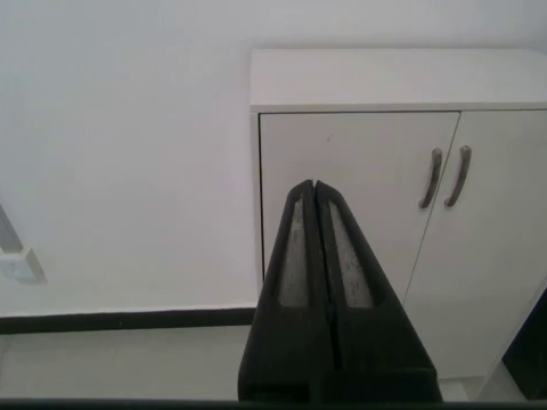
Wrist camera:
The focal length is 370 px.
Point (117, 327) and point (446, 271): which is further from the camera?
point (117, 327)
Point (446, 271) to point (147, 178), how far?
around 53.0 centimeters
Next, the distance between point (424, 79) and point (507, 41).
around 26.9 centimeters
